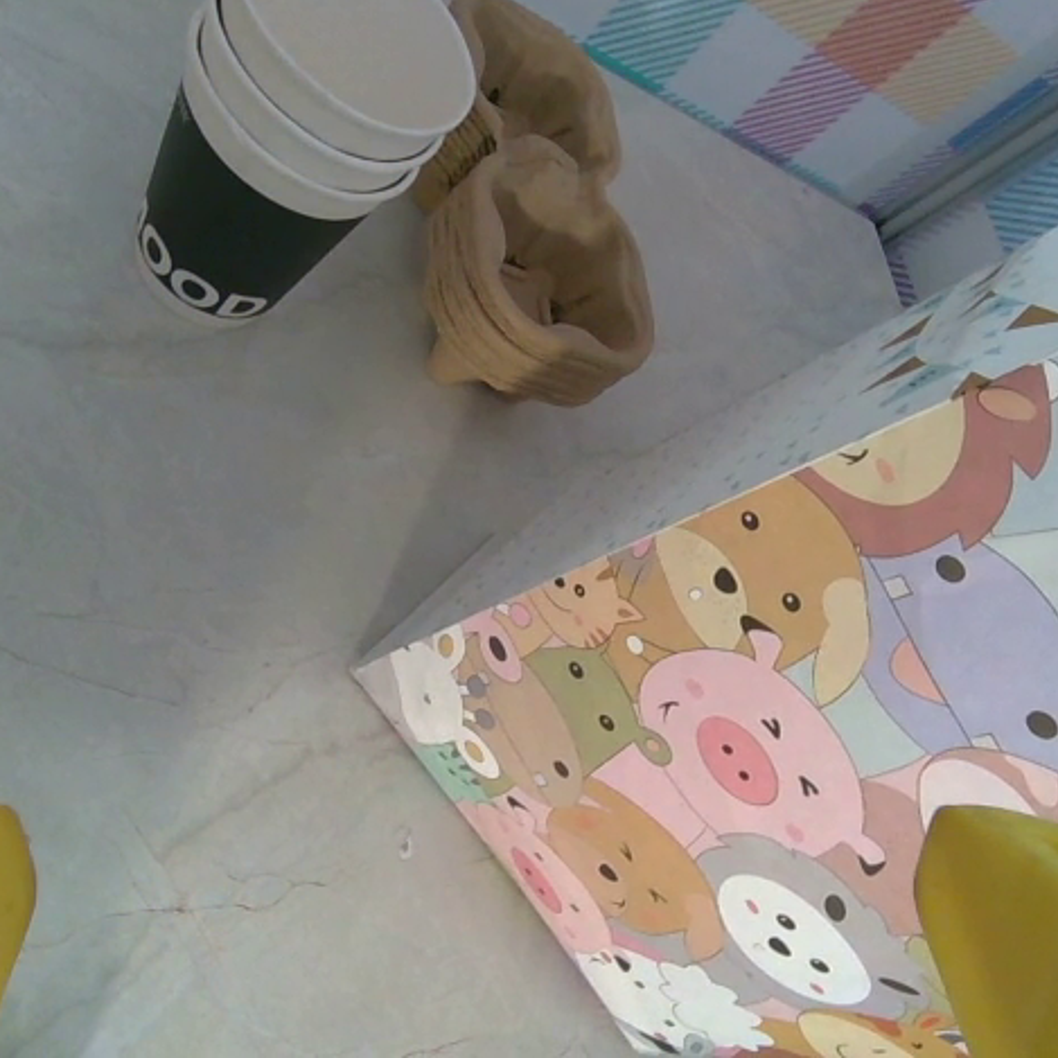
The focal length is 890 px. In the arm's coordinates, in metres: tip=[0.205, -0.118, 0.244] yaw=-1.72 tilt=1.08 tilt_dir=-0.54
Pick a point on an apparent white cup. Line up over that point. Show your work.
Apparent white cup: at (362, 59)
Going straight down, the gripper lands at: (15, 944)
Gap right in the image ≈ 0.016 m
Gap up in the image ≈ 0.241 m
Image right, in the arm's axes = (cos(yaw), sin(yaw)) = (cos(-1.72), sin(-1.72)) = (-0.149, -0.989)
Image up, in the arm's axes = (-sin(yaw), cos(yaw)) = (0.989, -0.149)
Move = gap right · image right + gap up · image up = 0.016 · (-0.149, -0.989) + 0.241 · (0.989, -0.149) = (0.236, -0.052) m
New position = tip + move = (0.205, -0.118) + (0.236, -0.052) = (0.441, -0.170) m
Distance to move = √(0.236² + (-0.052)²) = 0.242 m
Already lined up (within 0.02 m)? 0.242 ≥ 0.02, so no
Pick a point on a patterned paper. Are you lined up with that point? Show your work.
Patterned paper: at (702, 736)
Going straight down, the gripper lands at: (15, 944)
Gap right in the image ≈ 0.130 m
Gap up in the image ≈ 0.048 m
Image right, in the arm's axes = (cos(yaw), sin(yaw)) = (cos(-1.72), sin(-1.72)) = (-0.149, -0.989)
Image up, in the arm's axes = (-sin(yaw), cos(yaw)) = (0.989, -0.149)
Move = gap right · image right + gap up · image up = 0.130 · (-0.149, -0.989) + 0.048 · (0.989, -0.149) = (0.028, -0.136) m
New position = tip + move = (0.205, -0.118) + (0.028, -0.136) = (0.233, -0.254) m
Distance to move = √(0.028² + (-0.136)²) = 0.139 m
Lined up (within 0.02 m)? 0.139 ≥ 0.02, so no
